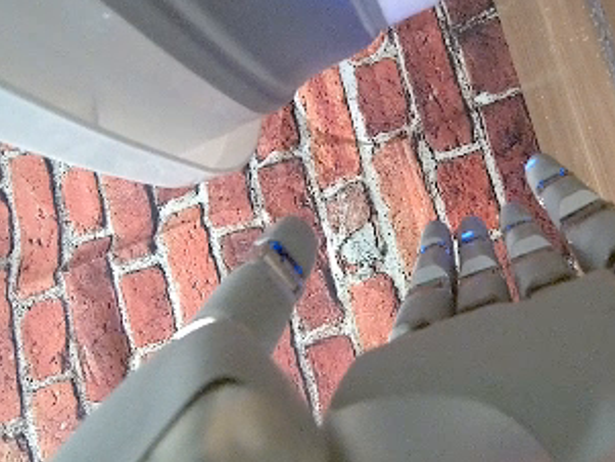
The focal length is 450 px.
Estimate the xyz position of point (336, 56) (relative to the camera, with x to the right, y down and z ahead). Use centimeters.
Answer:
(1.1, -5.9, 16.4)

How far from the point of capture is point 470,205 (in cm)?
48.9

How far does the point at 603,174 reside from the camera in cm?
28.0

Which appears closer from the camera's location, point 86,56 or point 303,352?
point 86,56

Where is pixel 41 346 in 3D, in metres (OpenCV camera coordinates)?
(-0.316, 0.127, 0.669)

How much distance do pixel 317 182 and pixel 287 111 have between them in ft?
0.314

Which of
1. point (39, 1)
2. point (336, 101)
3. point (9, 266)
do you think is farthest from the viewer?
point (9, 266)

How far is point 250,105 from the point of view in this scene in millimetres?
162

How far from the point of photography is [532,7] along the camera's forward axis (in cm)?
33.7

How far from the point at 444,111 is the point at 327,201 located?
0.559 ft

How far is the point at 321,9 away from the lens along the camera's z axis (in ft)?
0.444

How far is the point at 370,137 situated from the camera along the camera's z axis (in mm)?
538

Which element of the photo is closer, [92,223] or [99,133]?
[99,133]

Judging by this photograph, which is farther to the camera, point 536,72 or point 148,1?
point 536,72

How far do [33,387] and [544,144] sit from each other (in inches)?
26.23

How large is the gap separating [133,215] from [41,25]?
561mm

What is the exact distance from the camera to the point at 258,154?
588mm

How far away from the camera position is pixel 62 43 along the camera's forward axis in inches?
4.40

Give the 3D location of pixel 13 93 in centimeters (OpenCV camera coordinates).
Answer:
(-6.0, -2.7, 11.0)

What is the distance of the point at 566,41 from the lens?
0.910 feet

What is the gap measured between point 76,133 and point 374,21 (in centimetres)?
9.3

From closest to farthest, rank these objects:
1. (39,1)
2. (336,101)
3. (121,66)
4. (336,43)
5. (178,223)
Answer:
(39,1) < (121,66) < (336,43) < (336,101) < (178,223)

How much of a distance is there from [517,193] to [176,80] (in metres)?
0.431
